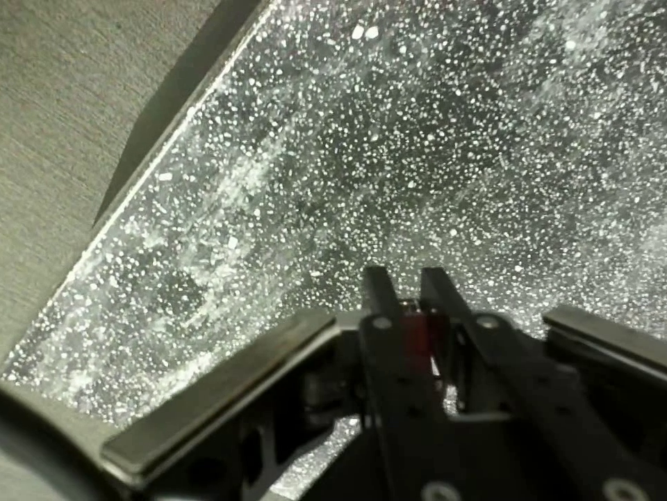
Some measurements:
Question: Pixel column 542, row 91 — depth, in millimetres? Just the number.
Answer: 270

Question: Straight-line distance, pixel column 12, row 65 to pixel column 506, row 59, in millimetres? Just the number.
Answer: 919

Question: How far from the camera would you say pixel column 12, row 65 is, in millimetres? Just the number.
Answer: 873

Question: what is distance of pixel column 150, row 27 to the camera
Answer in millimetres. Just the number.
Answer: 899

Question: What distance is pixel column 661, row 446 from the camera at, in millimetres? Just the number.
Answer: 110

